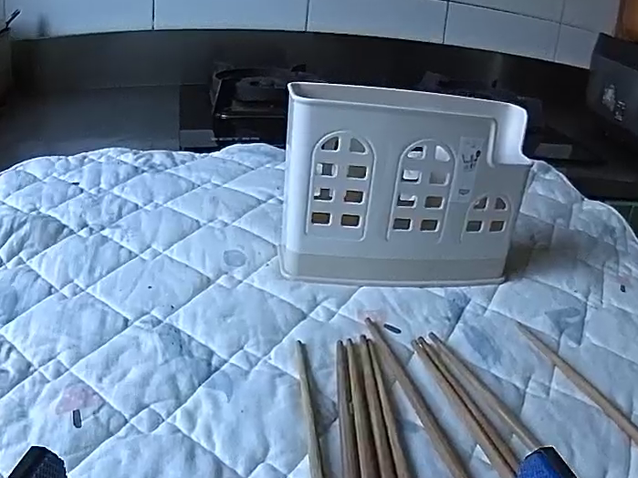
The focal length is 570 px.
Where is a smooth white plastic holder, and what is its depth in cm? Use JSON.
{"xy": [403, 188], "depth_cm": 40.4}
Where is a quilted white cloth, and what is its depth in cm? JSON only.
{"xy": [114, 316], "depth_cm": 38.7}
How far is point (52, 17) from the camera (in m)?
1.015
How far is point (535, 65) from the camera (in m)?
1.239
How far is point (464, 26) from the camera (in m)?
1.184
